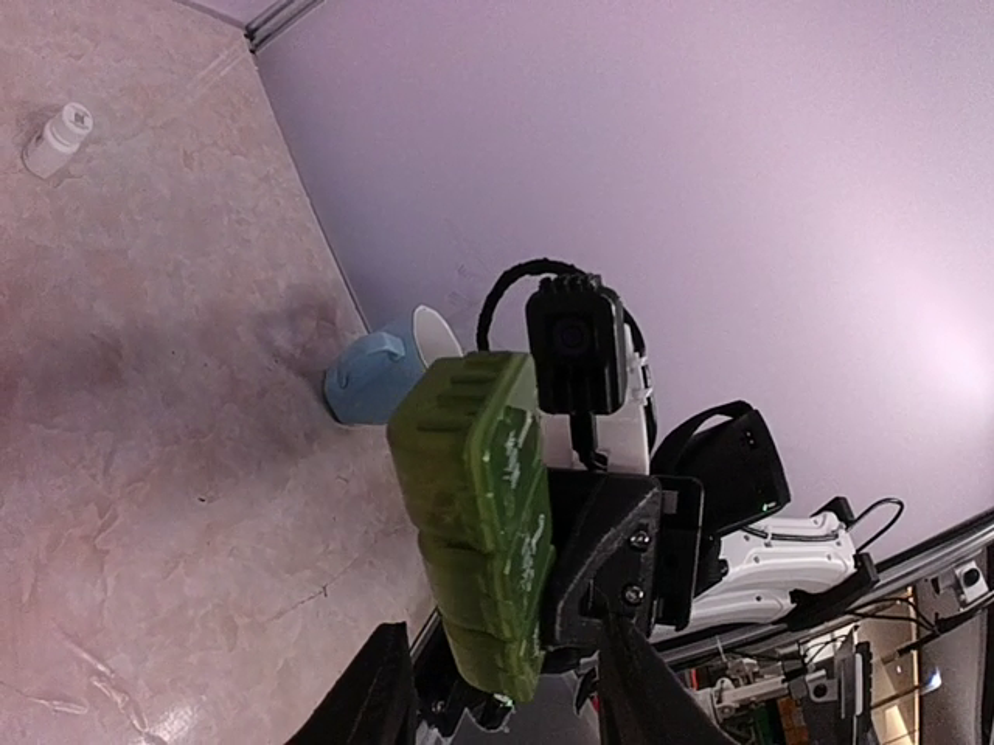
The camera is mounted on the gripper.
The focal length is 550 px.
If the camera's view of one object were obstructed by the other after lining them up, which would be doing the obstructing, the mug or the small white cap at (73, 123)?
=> the small white cap
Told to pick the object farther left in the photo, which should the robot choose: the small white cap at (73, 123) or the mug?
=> the small white cap
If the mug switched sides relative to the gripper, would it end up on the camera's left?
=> no
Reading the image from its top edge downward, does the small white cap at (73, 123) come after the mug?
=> no
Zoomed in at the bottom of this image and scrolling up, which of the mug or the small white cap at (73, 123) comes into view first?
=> the mug
